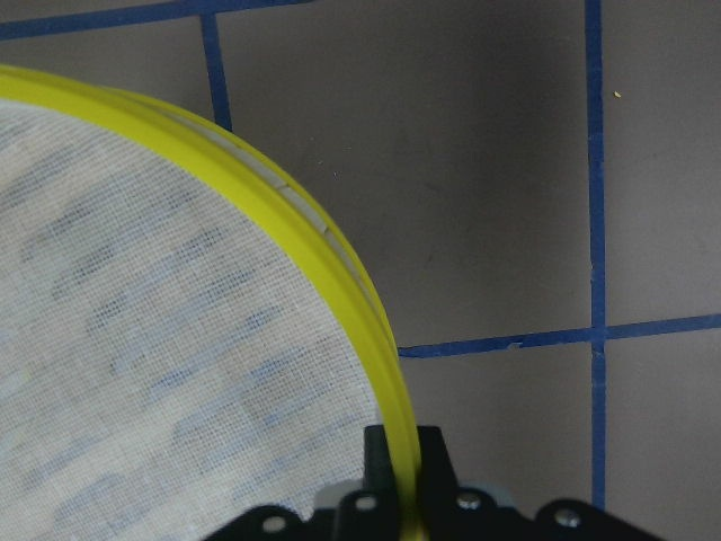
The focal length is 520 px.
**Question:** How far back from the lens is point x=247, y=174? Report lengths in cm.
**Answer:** 11.7

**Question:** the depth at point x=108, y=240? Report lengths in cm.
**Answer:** 15.5

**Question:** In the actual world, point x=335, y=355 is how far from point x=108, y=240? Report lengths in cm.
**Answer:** 7.5

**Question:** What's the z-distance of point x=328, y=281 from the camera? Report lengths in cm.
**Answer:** 12.0

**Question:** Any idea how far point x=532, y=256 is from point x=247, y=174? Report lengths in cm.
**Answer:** 27.8

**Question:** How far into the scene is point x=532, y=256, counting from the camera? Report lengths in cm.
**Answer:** 35.6

